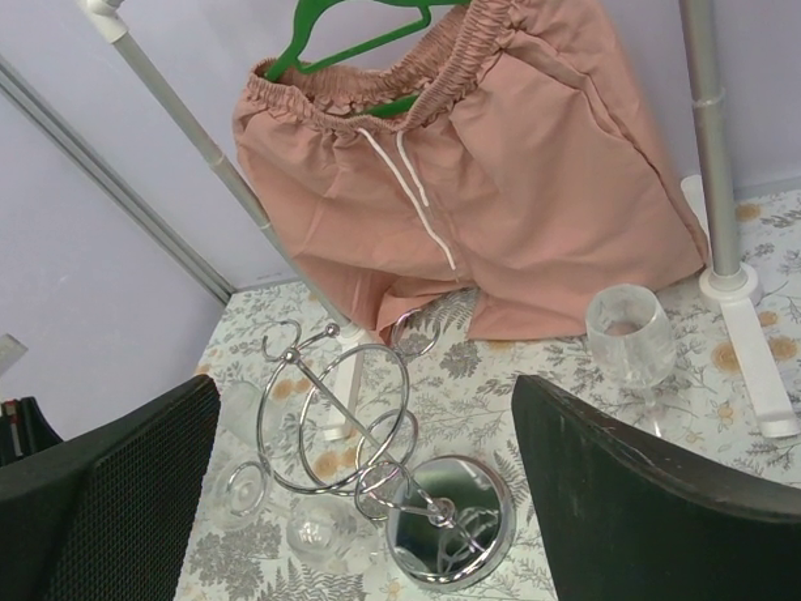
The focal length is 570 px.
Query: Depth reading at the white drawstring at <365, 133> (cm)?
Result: That's 54.8 cm.
